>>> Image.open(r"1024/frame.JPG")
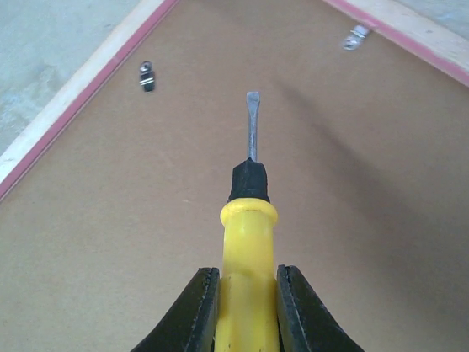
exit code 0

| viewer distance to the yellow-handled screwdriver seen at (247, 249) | 4 in. |
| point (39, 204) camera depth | 8 in. |
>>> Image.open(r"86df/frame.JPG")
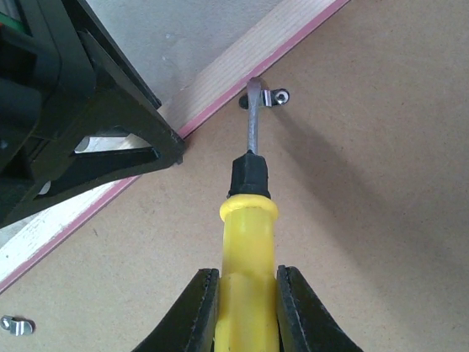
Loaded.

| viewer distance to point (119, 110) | 4 in. |
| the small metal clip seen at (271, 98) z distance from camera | 6 in. |
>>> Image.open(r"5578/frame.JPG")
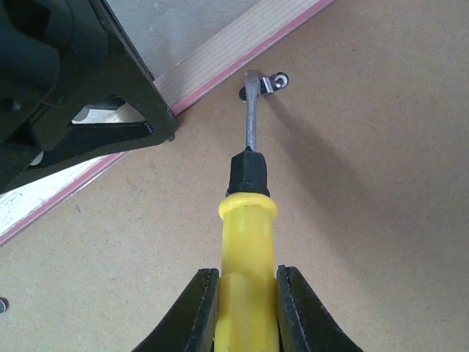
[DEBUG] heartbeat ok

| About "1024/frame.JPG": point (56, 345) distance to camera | 8 in. |
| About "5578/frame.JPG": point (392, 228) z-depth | 6 in. |
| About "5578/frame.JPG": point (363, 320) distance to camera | 6 in. |
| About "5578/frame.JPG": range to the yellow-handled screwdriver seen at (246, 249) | 4 in. |
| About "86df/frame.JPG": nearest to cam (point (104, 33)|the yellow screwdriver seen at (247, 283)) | The yellow screwdriver seen at (247, 283). |
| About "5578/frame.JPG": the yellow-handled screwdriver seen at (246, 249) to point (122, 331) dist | 4 in. |
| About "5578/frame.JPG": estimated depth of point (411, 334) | 6 in. |
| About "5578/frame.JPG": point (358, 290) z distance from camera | 6 in. |
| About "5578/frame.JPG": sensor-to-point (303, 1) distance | 5 in. |
